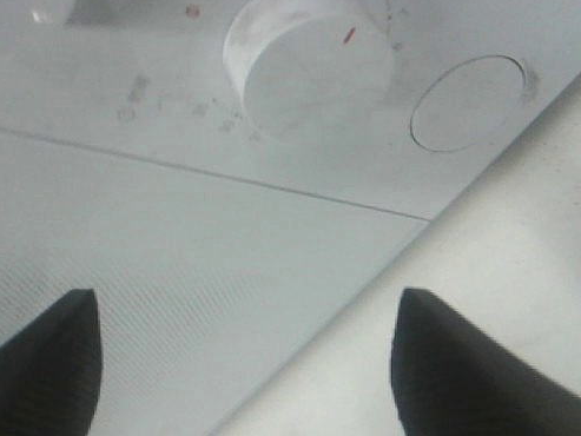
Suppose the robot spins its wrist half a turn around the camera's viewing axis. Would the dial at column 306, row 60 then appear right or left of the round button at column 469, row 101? right
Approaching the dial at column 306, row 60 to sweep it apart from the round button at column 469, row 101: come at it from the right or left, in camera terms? right
